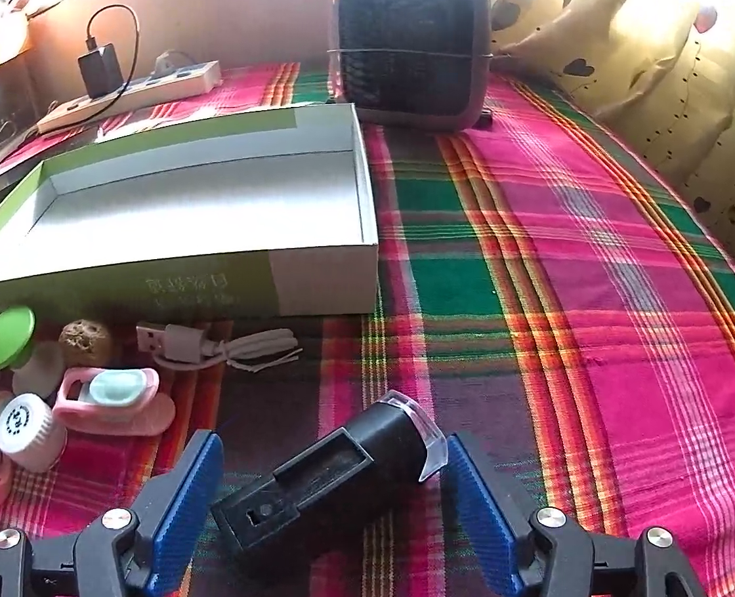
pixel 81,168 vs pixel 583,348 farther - Pixel 81,168.
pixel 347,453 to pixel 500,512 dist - 0.044 metres.
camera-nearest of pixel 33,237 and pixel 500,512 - Pixel 500,512.
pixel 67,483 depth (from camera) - 0.105 metres.
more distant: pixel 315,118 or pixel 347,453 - Pixel 315,118.
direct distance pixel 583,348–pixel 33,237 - 0.330 metres.
